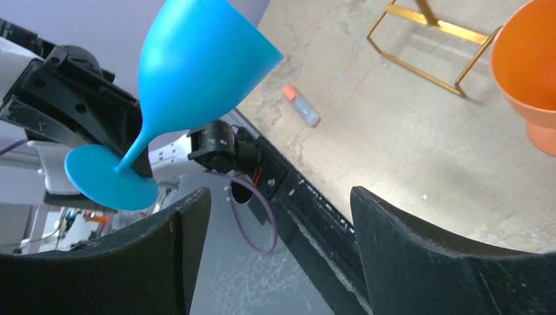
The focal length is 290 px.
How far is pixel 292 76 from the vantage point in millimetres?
585

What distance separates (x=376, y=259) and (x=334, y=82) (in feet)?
1.43

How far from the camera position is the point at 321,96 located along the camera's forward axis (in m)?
0.52

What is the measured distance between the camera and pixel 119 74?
651 millimetres

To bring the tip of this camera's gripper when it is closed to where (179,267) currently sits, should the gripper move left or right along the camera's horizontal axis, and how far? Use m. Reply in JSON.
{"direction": "left", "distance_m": 0.036}

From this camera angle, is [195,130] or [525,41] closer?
[525,41]

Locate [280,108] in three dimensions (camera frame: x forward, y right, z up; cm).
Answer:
(59.6, -0.7, 11.2)

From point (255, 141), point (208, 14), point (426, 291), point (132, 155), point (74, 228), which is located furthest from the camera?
point (74, 228)

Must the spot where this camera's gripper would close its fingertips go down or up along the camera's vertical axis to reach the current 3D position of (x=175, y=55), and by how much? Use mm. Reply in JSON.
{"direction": "up", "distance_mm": 80}

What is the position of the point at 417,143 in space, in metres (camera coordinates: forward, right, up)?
(0.381, 0.180, 0.025)

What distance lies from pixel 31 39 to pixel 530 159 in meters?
0.53

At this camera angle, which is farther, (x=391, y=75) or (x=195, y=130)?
(x=195, y=130)

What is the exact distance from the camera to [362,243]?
128 millimetres

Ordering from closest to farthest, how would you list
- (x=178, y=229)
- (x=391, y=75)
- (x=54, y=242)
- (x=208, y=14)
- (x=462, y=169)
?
(x=178, y=229)
(x=208, y=14)
(x=462, y=169)
(x=391, y=75)
(x=54, y=242)

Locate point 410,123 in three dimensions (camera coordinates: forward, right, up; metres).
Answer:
(0.393, 0.175, 0.053)

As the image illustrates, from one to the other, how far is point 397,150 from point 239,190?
1.135 ft

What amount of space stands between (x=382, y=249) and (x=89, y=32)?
28.08 inches

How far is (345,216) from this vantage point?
437 mm

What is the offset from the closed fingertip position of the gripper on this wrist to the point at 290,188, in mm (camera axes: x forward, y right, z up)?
(378, 14, -34)

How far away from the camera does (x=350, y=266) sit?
0.41 metres

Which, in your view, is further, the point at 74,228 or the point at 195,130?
the point at 74,228

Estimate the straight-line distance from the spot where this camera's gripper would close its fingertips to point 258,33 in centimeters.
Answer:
9.6

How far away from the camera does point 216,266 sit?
25.10 inches

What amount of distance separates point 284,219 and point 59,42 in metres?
0.57

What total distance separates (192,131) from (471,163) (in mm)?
442

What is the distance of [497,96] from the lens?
32.4 cm

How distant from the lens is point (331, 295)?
16.53 inches
